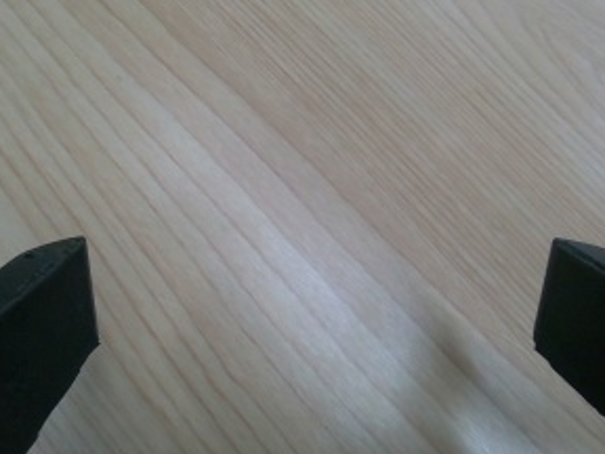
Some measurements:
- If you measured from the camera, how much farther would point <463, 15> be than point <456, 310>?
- Roughly 4.4 centimetres
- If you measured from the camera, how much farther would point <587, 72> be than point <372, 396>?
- Roughly 4.8 centimetres
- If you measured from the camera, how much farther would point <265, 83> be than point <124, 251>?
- Roughly 2.6 centimetres
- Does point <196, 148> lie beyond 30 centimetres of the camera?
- No
